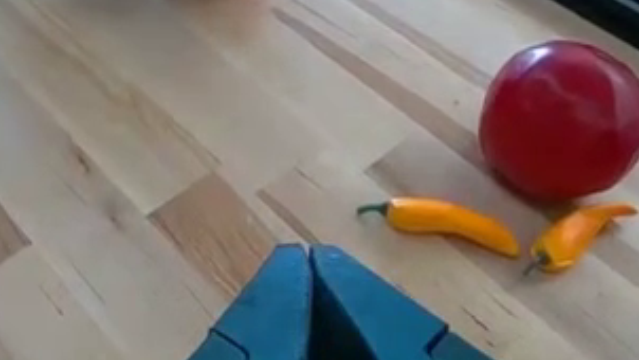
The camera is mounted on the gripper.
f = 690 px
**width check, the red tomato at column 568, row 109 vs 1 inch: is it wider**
yes

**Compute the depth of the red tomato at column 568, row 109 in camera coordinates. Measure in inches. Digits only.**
10.9

